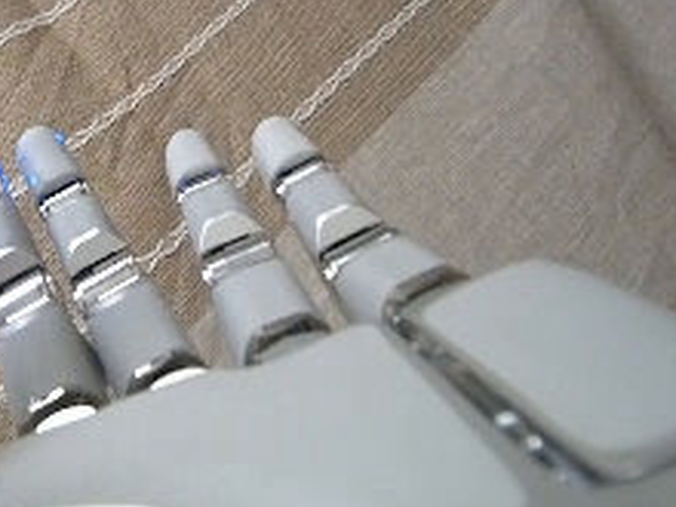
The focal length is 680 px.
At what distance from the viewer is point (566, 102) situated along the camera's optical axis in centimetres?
73.9

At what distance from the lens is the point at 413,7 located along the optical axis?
2.332 ft

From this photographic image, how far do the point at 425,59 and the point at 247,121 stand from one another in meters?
0.19

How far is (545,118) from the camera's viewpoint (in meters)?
0.72

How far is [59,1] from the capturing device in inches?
21.98

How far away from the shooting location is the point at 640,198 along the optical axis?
0.73 meters

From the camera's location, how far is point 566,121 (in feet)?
2.40

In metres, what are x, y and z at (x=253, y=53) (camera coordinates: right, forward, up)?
(-0.074, 0.622, 0.165)

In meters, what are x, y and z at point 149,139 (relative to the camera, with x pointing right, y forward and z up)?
(-0.151, 0.550, 0.086)

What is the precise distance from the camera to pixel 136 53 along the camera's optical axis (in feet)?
1.88

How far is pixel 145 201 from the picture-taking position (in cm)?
52.7

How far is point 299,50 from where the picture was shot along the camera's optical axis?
2.109ft

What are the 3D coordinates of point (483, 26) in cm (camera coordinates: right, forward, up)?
(12.8, 73.5, 20.2)
